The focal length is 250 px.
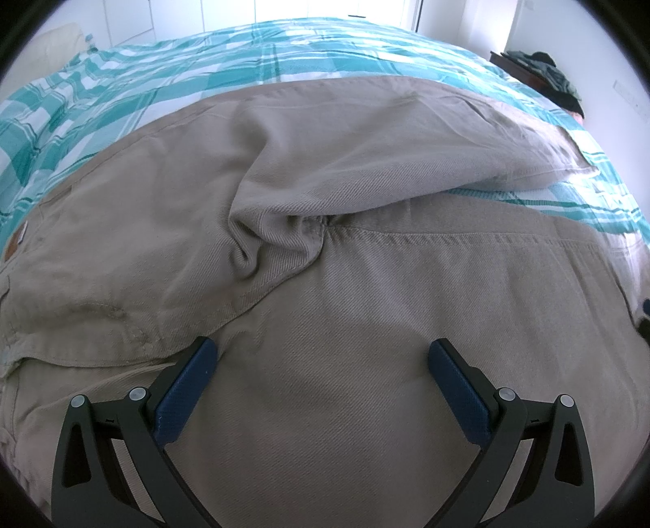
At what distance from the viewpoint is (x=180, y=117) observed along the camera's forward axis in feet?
0.583

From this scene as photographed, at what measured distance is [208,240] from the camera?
11.0 centimetres

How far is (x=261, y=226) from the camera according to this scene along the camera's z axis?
0.338 ft

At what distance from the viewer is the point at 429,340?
0.304ft

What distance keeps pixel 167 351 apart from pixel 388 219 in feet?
0.389

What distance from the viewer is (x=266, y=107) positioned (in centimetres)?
18.9

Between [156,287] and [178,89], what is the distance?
1.018 feet

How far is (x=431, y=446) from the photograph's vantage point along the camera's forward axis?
6.9 cm

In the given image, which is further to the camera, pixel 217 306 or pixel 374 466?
pixel 217 306

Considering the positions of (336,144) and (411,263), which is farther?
(336,144)

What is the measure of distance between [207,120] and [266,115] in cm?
5.4

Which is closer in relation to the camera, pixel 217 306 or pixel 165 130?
pixel 217 306

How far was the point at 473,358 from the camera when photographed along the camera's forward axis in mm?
87

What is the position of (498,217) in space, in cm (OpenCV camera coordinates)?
(11.5, -3.4, 13.1)

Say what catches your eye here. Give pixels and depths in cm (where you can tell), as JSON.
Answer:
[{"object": "bed", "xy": [170, 77]}, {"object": "tan pants", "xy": [325, 284], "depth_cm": 10.4}]

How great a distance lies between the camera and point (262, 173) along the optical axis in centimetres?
13.6

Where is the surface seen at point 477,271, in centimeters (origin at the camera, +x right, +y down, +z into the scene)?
(7.9, 0.1, 10.9)

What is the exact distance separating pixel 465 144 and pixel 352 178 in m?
0.123
